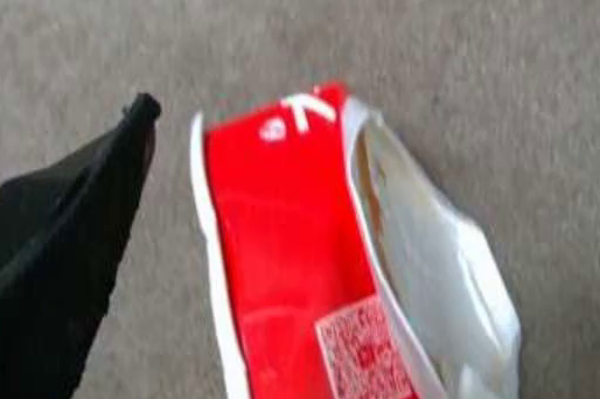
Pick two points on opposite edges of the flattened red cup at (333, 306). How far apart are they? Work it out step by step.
Physical span ≈ 9.4 cm
Opposite edges: (214, 326), (501, 280)
Apparent span = √((501 − 214)² + (326 − 280)²) = 291 px
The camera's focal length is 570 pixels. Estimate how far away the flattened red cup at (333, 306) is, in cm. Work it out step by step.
Distance from the camera = focal length × physical span ÷ apparent span = 570 × 9.4 ÷ 291 = 18.4 cm
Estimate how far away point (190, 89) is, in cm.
22.3
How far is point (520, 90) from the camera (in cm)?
22.1
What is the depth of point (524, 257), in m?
0.20
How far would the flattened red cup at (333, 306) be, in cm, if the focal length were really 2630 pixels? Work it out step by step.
Distance from the camera = focal length × physical span ÷ apparent span = 2630 × 9.4 ÷ 291 = 85.0 cm
